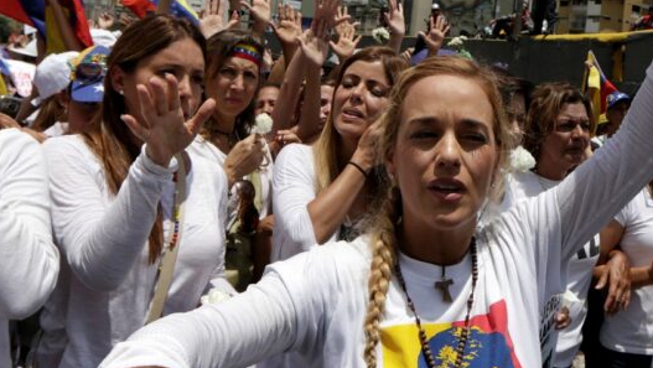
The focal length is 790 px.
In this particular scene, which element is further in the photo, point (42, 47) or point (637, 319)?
point (42, 47)

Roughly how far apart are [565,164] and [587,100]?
440mm

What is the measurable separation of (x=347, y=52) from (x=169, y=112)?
10.1ft

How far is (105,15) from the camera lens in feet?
40.5

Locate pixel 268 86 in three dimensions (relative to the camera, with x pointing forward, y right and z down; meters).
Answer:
(5.36, -0.37, -0.65)

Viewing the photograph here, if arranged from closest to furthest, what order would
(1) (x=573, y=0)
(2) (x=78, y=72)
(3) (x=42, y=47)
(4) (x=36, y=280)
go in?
(4) (x=36, y=280) → (2) (x=78, y=72) → (3) (x=42, y=47) → (1) (x=573, y=0)

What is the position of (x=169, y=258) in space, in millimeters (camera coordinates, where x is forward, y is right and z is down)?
(2519, -475, 230)

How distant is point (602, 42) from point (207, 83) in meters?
9.83

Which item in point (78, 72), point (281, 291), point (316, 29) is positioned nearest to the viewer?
point (281, 291)

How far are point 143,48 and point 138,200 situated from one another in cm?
65

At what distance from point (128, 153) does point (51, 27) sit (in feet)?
14.2

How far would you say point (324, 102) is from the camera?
183 inches

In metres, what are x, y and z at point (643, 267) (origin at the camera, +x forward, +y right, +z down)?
(3.58, 1.50, 0.39)

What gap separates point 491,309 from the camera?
1741mm

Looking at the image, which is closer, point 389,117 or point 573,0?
point 389,117

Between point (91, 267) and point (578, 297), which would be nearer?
point (91, 267)

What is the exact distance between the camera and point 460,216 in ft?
5.60

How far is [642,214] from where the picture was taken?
3608 mm

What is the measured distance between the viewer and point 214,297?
2.41 meters

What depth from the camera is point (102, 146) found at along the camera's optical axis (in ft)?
8.67

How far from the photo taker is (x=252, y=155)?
3323 mm

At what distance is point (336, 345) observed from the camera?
1677 millimetres

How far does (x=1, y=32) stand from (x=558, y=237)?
17.1 m
